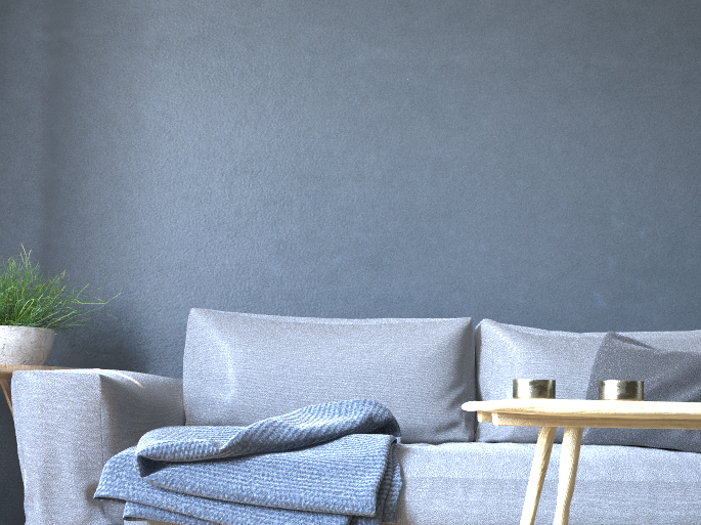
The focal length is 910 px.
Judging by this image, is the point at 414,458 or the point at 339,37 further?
the point at 339,37

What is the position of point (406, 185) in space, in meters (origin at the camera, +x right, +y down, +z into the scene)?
(0.19, -0.26, 3.09)

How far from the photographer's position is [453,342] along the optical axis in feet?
8.77

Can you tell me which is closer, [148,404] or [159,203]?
[148,404]

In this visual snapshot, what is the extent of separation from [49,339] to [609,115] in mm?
1952

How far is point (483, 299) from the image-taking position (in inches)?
119

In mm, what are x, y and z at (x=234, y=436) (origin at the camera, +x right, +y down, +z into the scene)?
(-259, 391, 2039)

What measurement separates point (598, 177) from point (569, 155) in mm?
125

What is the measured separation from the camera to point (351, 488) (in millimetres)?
1964

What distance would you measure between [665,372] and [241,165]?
1.54 meters

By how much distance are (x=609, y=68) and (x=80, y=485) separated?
220 centimetres

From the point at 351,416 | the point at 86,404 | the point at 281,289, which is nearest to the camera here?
the point at 86,404

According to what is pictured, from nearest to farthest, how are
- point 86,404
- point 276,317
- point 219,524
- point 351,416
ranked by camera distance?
point 219,524
point 86,404
point 351,416
point 276,317

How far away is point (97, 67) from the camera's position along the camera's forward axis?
10.4 ft

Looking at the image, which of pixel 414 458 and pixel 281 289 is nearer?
pixel 414 458

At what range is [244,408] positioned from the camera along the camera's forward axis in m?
2.59

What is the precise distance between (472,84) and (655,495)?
5.35 feet

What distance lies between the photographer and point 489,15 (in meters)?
3.17

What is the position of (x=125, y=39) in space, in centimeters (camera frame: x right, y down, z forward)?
(-75, -75, 317)

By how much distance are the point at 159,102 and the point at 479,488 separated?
1.79 m

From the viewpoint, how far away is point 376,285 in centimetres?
304

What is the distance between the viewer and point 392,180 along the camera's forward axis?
309 centimetres

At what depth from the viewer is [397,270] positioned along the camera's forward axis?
120 inches
